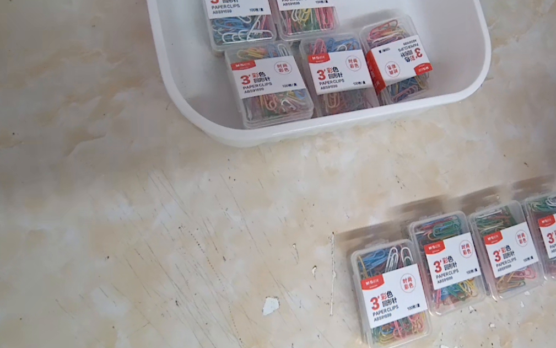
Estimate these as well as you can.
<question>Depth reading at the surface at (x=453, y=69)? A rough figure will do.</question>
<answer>30 centimetres.</answer>
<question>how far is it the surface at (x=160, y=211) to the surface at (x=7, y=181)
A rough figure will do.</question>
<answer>10 centimetres.</answer>
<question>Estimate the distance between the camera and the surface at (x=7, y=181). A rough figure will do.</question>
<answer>27 centimetres.</answer>
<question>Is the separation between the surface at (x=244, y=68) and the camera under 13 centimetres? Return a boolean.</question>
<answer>False</answer>
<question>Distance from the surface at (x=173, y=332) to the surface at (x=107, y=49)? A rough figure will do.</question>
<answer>20 centimetres.</answer>
